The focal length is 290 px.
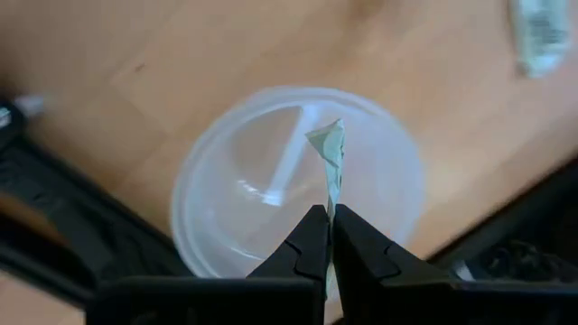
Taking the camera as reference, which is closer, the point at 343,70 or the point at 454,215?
the point at 343,70

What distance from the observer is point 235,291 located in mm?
34

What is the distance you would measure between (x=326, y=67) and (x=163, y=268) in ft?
0.555

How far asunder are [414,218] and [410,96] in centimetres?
11.1

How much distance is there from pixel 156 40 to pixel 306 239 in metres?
0.147

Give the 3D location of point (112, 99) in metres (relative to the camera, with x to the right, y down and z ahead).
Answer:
(-0.104, -0.038, 0.169)

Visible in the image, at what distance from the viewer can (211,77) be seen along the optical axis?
0.175 m

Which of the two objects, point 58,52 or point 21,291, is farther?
point 21,291

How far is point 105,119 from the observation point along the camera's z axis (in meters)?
0.173

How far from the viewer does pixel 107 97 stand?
168 millimetres

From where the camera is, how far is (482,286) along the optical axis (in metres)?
0.034

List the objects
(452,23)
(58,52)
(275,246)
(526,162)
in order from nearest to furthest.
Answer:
(58,52) < (452,23) < (275,246) < (526,162)

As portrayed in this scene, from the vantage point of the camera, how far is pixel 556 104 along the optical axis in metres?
0.235

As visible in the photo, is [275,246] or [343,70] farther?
[275,246]

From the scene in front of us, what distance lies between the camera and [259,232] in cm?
22.3

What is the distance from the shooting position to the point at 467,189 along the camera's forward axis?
0.840ft

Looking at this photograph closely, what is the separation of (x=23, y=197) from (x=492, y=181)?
341 mm

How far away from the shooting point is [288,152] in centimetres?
20.1

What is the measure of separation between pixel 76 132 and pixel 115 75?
43mm

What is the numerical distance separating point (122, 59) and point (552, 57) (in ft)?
0.965

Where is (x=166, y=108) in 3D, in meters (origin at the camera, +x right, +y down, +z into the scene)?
(-0.076, -0.034, 0.177)

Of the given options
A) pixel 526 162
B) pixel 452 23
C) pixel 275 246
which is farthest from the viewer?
pixel 526 162

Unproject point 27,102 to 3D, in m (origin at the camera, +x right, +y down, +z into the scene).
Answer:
(-0.145, -0.034, 0.159)
